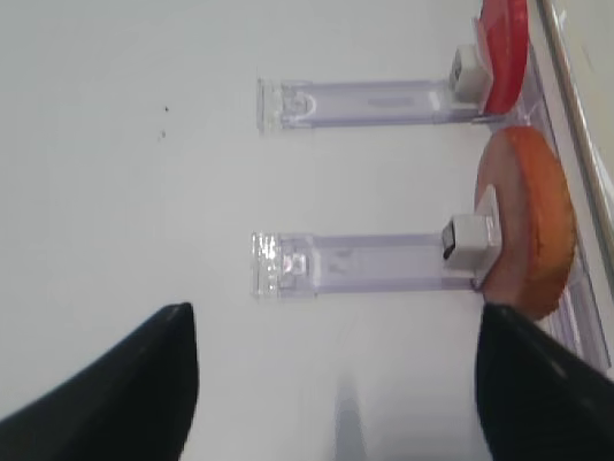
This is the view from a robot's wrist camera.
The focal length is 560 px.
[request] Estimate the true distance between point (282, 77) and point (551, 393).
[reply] 0.329 m
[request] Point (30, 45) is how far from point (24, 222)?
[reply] 0.143 m
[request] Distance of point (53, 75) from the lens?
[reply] 0.394 m
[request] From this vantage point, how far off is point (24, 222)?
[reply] 0.348 m
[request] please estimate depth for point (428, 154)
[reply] 0.352 m
